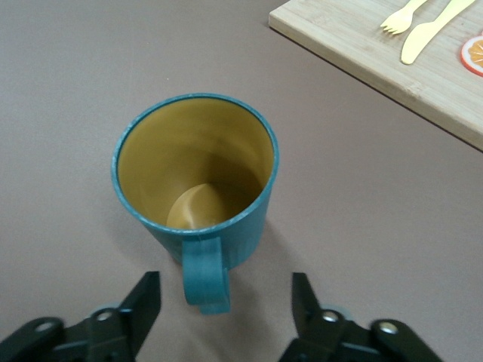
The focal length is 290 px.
With scissors working up from the picture's bottom, which of the cup at (x=195, y=165) or the handle at (x=205, y=274) do they reach first? -> the handle
Reading the photo as a north-up map, which of the handle at (x=205, y=274) or the cup at (x=195, y=165) would you reach first when walking in from its northern edge? -> the cup
Relative to the handle at (x=205, y=274), does the cup at (x=195, y=165) belong to the foreground or the background of the shot? -> the background
